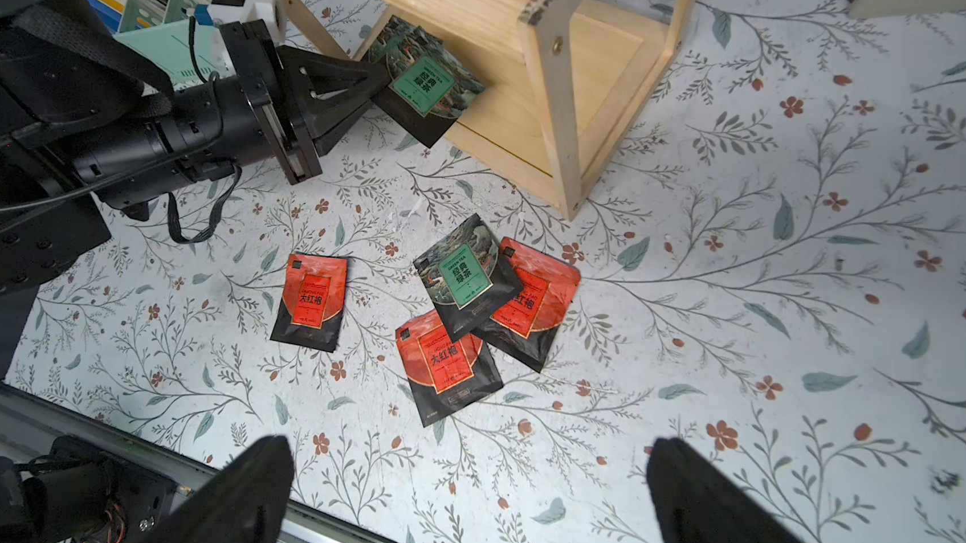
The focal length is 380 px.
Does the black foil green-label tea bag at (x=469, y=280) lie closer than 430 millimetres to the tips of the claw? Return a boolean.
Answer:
true
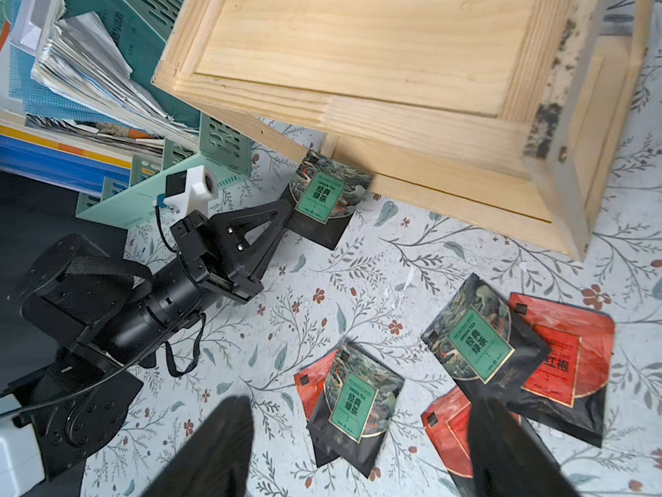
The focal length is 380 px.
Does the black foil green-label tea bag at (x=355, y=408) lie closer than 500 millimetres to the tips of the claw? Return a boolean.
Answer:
true
